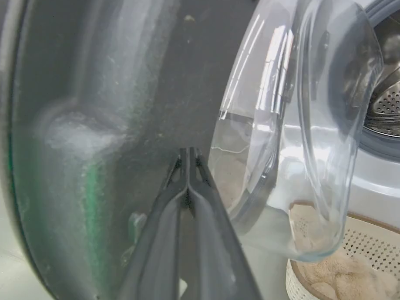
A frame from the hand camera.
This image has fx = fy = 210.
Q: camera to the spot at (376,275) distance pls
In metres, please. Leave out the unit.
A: 0.437
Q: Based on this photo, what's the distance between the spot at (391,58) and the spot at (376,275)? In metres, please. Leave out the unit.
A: 0.610
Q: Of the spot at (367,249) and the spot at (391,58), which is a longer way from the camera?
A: spot at (391,58)
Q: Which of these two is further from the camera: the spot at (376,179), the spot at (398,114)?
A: spot at (398,114)
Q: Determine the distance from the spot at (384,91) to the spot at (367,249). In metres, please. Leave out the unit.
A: 0.496
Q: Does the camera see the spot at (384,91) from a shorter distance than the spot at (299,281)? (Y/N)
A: N.
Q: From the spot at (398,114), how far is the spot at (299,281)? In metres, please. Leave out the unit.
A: 0.621
